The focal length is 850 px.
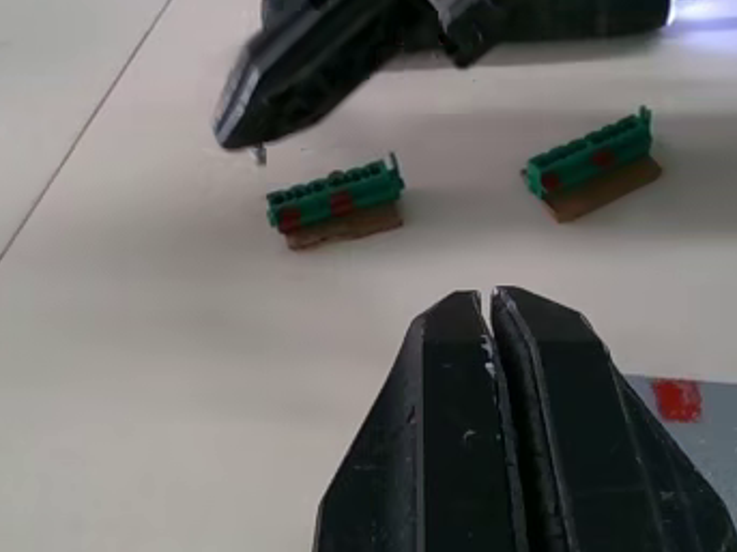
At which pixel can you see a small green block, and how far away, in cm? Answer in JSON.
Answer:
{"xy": [334, 196], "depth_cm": 29.5}

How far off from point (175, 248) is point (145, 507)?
10.2cm

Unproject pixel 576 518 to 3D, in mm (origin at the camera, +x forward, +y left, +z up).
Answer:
(61, -15, -18)

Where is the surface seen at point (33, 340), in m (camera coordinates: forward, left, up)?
(0.297, 0.115, -0.022)

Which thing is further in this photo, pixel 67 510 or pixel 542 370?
pixel 67 510

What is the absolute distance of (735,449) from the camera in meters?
0.165

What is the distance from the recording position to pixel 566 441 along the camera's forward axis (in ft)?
0.220

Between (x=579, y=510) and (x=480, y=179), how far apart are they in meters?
0.255

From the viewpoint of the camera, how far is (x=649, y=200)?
28.9 cm

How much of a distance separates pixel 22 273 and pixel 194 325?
78 millimetres

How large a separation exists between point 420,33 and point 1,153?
0.659ft

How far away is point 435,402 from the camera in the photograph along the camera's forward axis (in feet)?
0.235

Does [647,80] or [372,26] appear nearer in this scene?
[372,26]

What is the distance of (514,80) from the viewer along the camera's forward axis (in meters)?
0.341

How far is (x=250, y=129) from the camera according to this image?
0.937 ft

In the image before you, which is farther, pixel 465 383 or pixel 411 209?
pixel 411 209

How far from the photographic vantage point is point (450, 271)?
28.5 cm

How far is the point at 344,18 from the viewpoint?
256 mm
